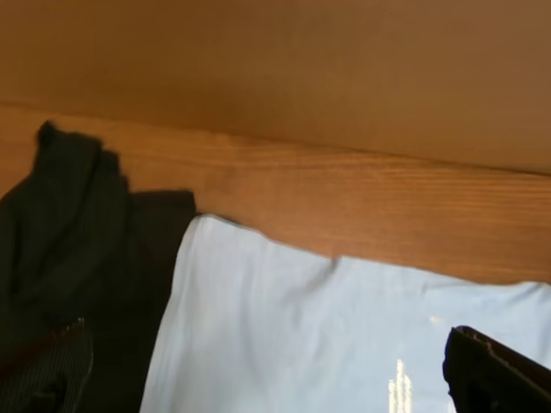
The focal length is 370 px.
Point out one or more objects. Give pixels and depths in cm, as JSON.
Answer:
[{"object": "shirt", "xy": [303, 334], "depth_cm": 39.0}]

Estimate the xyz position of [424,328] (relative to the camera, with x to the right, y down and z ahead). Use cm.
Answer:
(16.2, 13.4, 40.9)

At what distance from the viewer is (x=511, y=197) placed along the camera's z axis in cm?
48.6

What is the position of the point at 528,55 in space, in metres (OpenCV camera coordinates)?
(0.207, -0.124, 0.306)

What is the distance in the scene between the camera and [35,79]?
38.6 centimetres

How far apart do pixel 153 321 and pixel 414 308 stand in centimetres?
28.0

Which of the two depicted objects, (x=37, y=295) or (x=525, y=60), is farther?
(x=37, y=295)

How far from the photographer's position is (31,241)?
1.203ft

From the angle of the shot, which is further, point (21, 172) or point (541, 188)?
point (541, 188)

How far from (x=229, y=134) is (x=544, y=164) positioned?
0.41 m

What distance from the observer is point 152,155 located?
0.44 metres

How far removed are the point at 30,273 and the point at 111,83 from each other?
0.677 feet

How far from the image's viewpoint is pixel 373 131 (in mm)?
432

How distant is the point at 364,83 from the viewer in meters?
0.35

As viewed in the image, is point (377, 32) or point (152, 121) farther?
point (152, 121)

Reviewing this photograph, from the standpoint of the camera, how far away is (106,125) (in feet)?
1.46

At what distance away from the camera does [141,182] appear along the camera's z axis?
16.76 inches

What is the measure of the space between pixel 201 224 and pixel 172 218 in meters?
0.03
